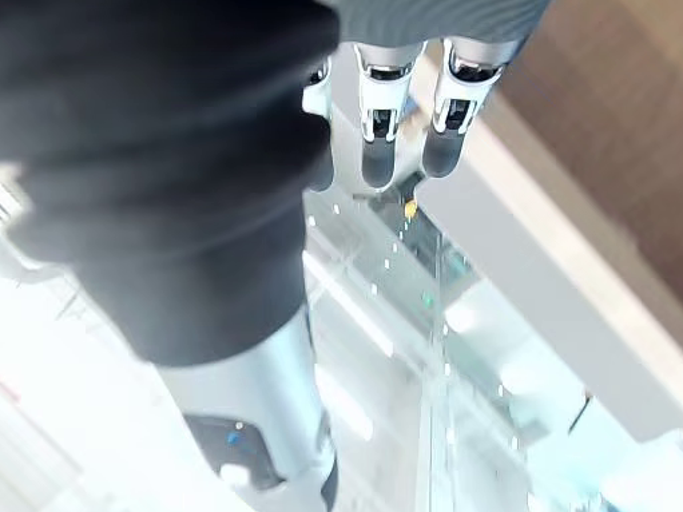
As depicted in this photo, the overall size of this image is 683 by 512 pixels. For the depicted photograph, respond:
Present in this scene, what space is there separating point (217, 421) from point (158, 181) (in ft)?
0.165

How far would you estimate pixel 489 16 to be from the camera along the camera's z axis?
84mm

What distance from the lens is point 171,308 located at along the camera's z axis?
6.1 centimetres

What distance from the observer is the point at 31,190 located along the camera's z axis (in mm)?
51

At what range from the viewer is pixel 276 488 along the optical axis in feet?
0.297

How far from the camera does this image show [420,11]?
81 mm

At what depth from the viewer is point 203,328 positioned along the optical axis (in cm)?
6.3

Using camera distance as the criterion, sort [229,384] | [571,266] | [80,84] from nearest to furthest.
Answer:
[80,84] → [229,384] → [571,266]

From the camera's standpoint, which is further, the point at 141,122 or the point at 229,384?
the point at 229,384

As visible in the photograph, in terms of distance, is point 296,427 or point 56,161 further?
point 296,427

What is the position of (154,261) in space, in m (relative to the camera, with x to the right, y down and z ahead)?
(-0.026, 0.001, 0.056)

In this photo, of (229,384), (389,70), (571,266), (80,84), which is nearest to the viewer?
(80,84)

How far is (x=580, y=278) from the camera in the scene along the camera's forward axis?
0.313 meters

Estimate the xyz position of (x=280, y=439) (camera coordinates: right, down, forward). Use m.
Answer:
(-0.013, 0.038, 0.083)

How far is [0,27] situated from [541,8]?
95mm

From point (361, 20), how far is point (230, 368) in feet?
0.239

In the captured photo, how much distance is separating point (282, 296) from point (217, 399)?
0.025 meters

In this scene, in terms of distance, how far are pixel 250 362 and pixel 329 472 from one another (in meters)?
0.048

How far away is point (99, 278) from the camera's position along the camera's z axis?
0.059 m

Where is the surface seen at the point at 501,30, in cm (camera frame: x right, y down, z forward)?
(3.4, -4.8, 9.0)

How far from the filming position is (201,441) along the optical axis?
0.082 meters

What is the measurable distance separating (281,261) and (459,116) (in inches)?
5.07

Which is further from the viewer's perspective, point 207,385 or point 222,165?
point 207,385
